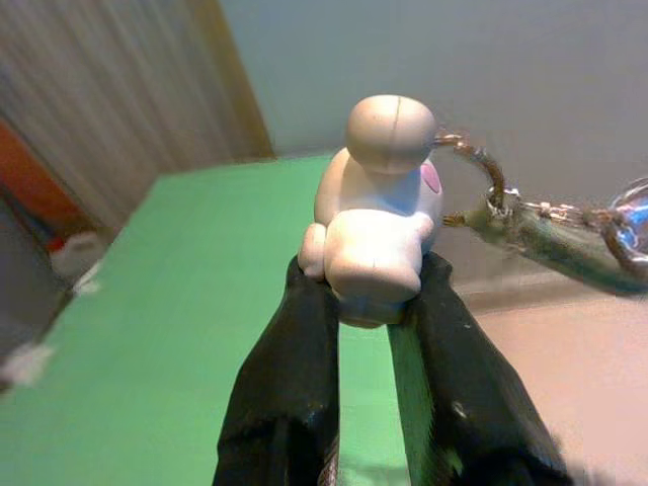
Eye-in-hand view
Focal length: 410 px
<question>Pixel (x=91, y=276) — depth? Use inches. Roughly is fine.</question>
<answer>About 21 in</answer>
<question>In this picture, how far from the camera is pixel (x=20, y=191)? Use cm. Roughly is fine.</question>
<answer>About 84 cm</answer>
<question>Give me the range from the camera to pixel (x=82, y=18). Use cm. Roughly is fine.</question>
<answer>About 59 cm</answer>
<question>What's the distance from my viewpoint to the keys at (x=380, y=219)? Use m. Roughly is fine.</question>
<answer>About 0.08 m</answer>
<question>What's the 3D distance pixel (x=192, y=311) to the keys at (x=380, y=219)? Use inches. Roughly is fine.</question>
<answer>About 16 in</answer>
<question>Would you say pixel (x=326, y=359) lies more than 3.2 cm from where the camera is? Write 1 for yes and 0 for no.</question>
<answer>1</answer>
